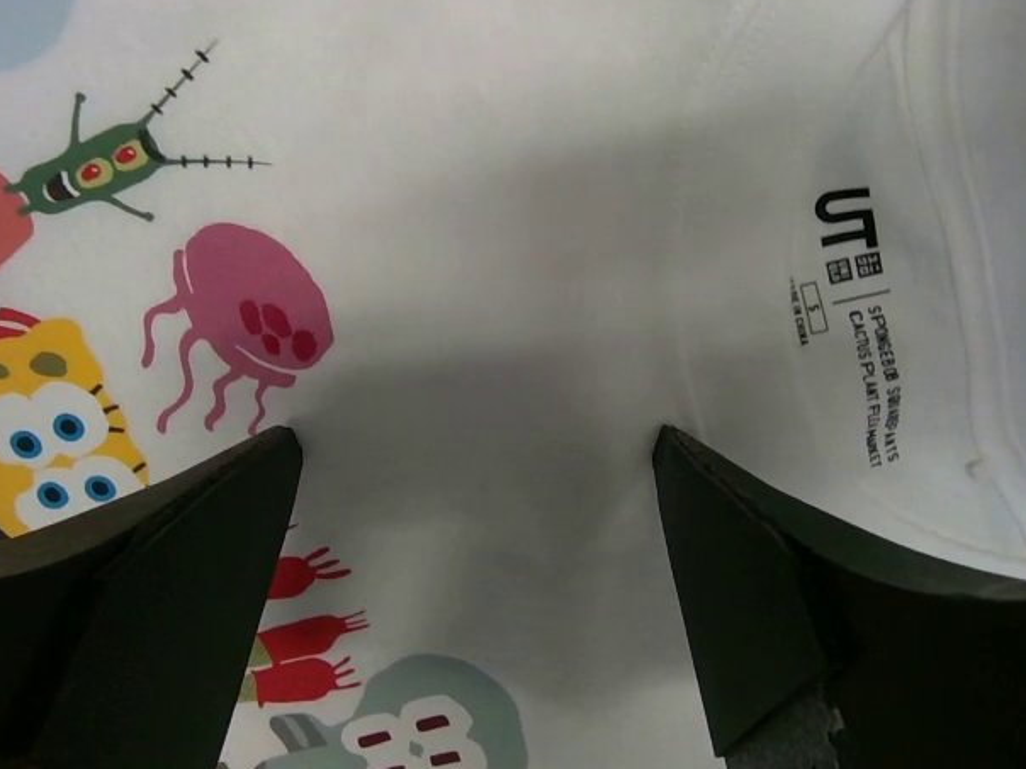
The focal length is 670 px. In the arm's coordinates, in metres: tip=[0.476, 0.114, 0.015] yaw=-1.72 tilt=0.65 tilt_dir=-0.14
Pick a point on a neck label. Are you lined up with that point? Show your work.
Neck label: at (851, 319)
Where the gripper would land if it went straight down: (475, 444)
Error right in the picture: about 0.082 m
Error up in the picture: about 0.029 m
Picture right, in the arm's axes = (cos(yaw), sin(yaw)) = (cos(-1.72), sin(-1.72)) = (-0.149, -0.989)
Picture up, in the arm's axes = (-sin(yaw), cos(yaw)) = (0.989, -0.149)
Move = error right * picture right + error up * picture up = 0.082 * (-0.149, -0.989) + 0.029 * (0.989, -0.149) = (0.016, -0.085) m
Goal = tip + move = (0.476, 0.114) + (0.016, -0.085) = (0.492, 0.029) m
Length of the move = sqrt(0.016^2 + (-0.085)^2) = 0.086 m
Lined up (within 0.02 m)? 0.086 >= 0.02, so no
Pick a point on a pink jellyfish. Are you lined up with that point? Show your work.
Pink jellyfish: at (240, 311)
Where the gripper would land if it went straight down: (475, 444)
Error right in the picture: about -0.049 m
Error up in the picture: about 0.031 m
Picture right, in the arm's axes = (cos(yaw), sin(yaw)) = (cos(-1.72), sin(-1.72)) = (-0.149, -0.989)
Picture up, in the arm's axes = (-sin(yaw), cos(yaw)) = (0.989, -0.149)
Move = error right * picture right + error up * picture up = -0.049 * (-0.149, -0.989) + 0.031 * (0.989, -0.149) = (0.038, 0.044) m
Goal = tip + move = (0.476, 0.114) + (0.038, 0.044) = (0.514, 0.158) m
Length of the move = sqrt(0.038^2 + 0.044^2) = 0.058 m
Lined up (within 0.02 m)? 0.058 >= 0.02, so no
